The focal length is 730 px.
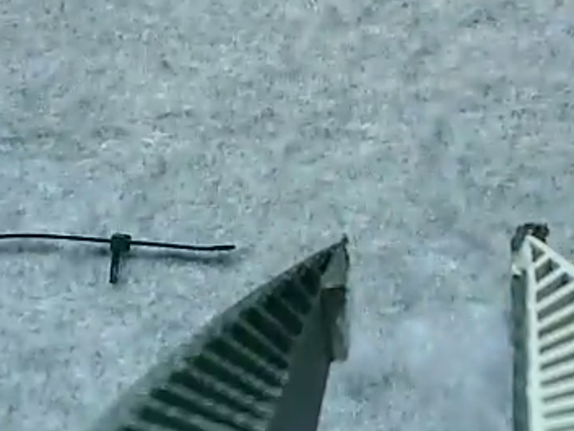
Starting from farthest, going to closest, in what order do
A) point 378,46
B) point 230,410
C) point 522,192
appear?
point 378,46, point 522,192, point 230,410

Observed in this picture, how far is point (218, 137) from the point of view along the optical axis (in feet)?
0.730

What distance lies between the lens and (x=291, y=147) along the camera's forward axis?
215 millimetres

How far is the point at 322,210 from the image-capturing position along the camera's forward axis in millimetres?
207

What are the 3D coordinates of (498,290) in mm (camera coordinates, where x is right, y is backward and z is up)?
(55, -187, -19)

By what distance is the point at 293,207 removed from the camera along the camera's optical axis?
0.209m

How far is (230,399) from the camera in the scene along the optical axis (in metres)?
0.099

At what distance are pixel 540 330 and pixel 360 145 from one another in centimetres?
11.1

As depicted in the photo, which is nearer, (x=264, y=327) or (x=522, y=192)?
(x=264, y=327)

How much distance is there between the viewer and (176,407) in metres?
0.097

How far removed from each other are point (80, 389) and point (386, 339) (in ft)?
0.281

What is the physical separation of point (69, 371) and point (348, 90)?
0.111 metres

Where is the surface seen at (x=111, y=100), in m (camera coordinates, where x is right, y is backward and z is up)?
(-0.055, -0.237, 0.037)

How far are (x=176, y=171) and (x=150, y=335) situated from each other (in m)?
0.048

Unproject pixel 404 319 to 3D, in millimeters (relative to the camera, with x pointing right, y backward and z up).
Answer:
(31, -192, -27)

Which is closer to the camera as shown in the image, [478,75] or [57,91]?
[478,75]

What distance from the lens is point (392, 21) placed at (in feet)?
0.710

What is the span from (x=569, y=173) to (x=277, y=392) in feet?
0.401

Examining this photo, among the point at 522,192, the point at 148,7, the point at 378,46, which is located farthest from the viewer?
the point at 148,7

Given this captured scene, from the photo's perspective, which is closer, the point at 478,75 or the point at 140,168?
the point at 478,75

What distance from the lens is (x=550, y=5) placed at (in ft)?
0.667

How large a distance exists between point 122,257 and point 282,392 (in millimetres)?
129

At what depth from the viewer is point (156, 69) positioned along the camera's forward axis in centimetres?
23.5
